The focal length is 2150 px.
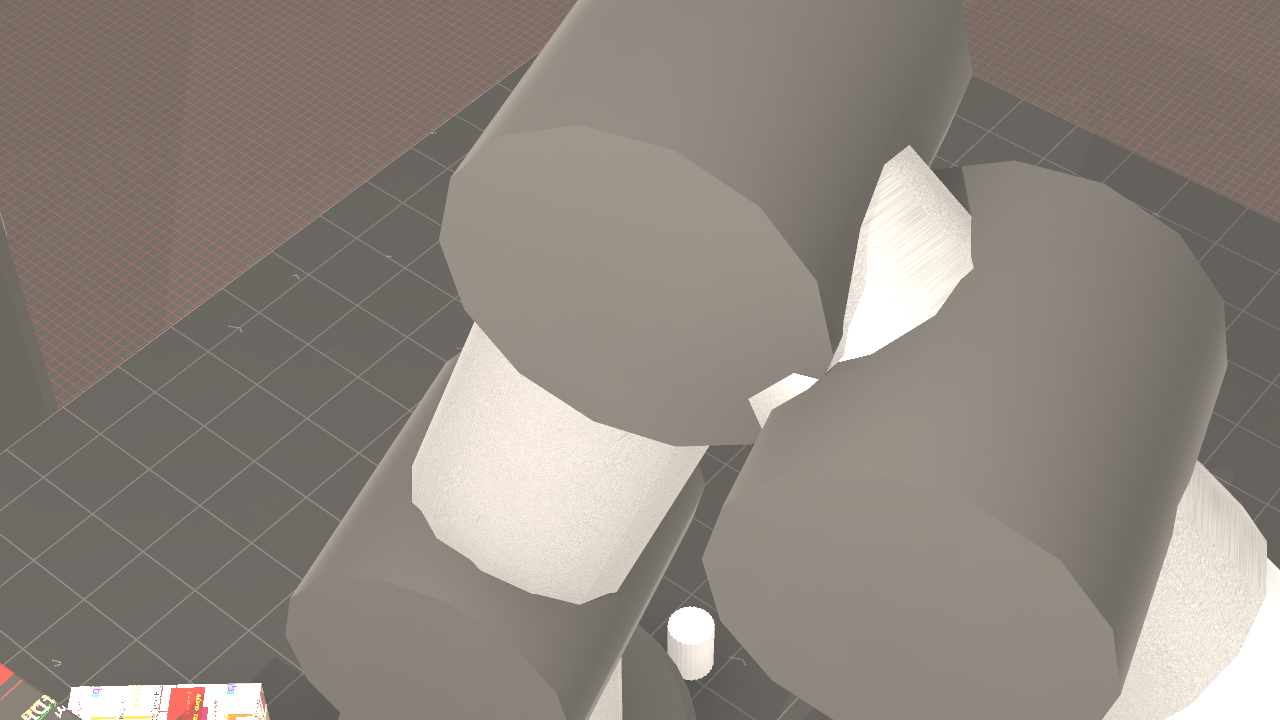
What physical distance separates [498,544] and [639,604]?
78mm

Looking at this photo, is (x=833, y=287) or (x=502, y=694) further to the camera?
(x=502, y=694)

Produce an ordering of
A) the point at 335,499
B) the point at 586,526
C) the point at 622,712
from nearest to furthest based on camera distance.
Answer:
the point at 586,526 < the point at 622,712 < the point at 335,499

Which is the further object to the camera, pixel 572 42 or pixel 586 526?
pixel 586 526

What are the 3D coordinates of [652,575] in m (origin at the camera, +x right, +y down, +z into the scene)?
(0.004, 0.071, 0.707)

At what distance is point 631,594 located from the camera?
2.278 feet

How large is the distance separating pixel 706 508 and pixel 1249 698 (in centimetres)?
38.7

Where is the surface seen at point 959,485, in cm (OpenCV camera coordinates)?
(6.9, 2.7, 46.6)

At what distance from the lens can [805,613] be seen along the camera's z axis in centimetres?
51.5

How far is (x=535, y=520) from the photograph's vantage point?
2.053ft

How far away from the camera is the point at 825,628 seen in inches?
20.32

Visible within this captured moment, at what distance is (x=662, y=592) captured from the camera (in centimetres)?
87.7

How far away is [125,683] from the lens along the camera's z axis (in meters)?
0.848

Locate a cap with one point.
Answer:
(691, 642)

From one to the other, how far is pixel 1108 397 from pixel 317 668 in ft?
1.025

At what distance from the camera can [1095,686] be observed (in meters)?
0.490

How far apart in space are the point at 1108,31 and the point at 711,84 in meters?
2.053

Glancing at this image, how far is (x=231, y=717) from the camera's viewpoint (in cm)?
80.4
